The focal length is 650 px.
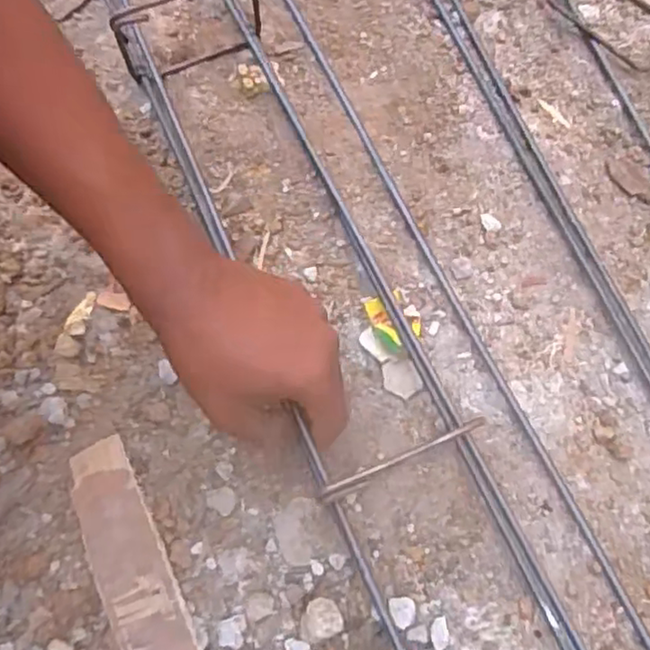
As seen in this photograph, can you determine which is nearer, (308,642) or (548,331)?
(308,642)

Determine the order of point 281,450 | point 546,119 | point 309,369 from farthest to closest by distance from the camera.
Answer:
1. point 546,119
2. point 281,450
3. point 309,369

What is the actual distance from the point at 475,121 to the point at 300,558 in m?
0.372

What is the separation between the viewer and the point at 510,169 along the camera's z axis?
52.8 centimetres

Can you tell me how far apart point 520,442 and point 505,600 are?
0.107 meters

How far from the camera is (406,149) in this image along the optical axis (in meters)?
0.534

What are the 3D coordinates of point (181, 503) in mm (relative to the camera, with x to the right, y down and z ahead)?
(-97, 122, 458)

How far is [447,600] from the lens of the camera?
437 millimetres

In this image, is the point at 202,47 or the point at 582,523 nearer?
the point at 582,523

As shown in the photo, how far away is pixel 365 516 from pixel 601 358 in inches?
8.38

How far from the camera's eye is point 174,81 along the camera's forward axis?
557mm

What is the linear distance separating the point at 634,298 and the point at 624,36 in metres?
0.246

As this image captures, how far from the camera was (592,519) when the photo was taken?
0.442 m

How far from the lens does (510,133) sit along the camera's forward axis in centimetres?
54.0

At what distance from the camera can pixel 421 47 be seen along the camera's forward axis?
1.854 ft

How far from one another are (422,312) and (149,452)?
0.730ft

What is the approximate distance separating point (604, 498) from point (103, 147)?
1.264 feet

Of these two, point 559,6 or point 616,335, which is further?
point 559,6

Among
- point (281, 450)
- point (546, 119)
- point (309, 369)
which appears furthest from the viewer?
point (546, 119)

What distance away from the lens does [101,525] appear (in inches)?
17.79

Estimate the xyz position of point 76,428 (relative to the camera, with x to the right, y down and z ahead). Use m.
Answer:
(-0.176, 0.074, 0.482)

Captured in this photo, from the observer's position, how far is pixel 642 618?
0.419 meters

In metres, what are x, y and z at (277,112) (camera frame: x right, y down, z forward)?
(-0.038, -0.177, 0.543)
